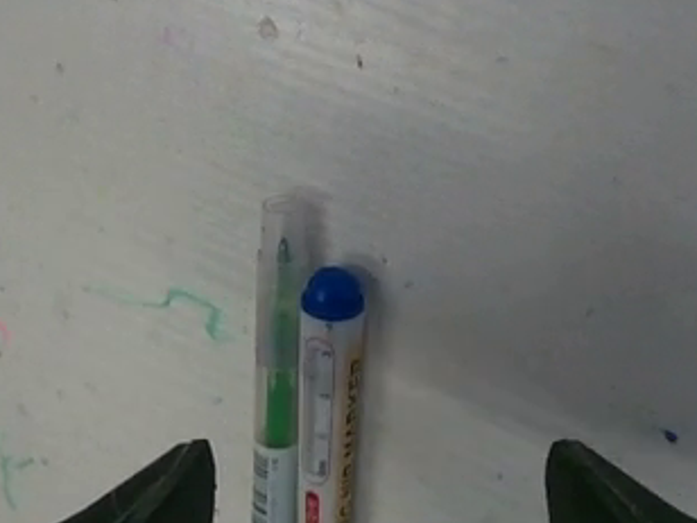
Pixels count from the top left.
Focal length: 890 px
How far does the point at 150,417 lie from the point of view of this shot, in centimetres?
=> ~20.7 cm.
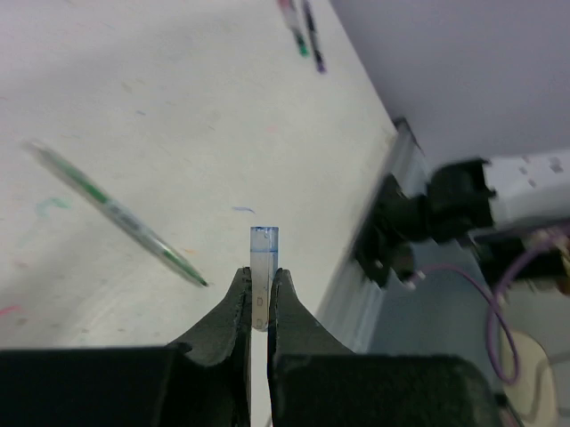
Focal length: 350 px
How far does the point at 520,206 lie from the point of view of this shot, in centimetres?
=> ~37.4 cm.
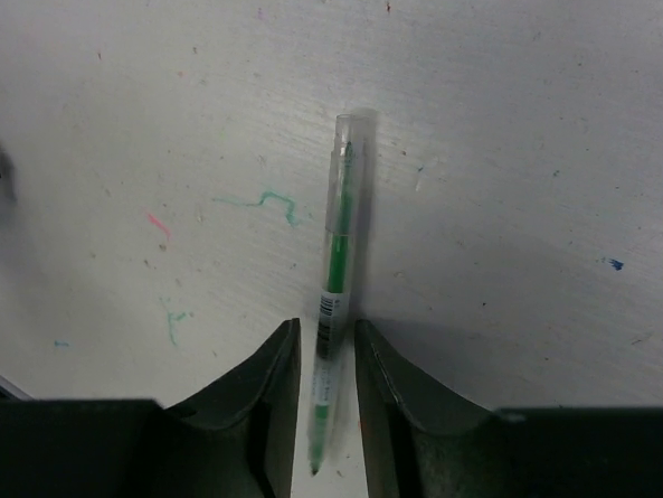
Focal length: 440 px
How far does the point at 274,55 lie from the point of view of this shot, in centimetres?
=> ~12.6 cm.
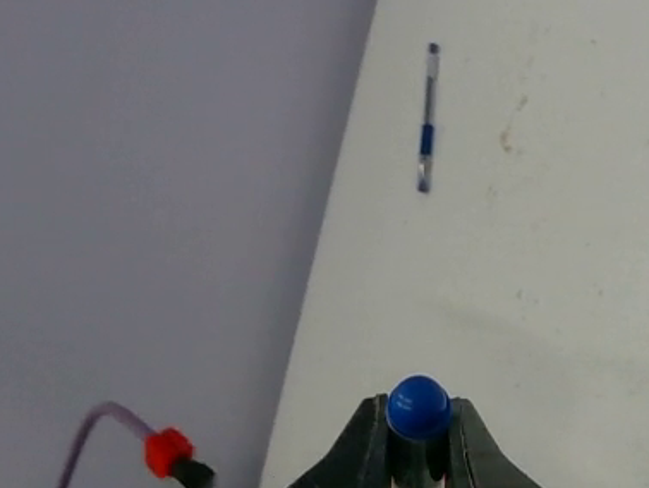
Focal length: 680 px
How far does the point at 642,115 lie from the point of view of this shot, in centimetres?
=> ~39.4 cm.
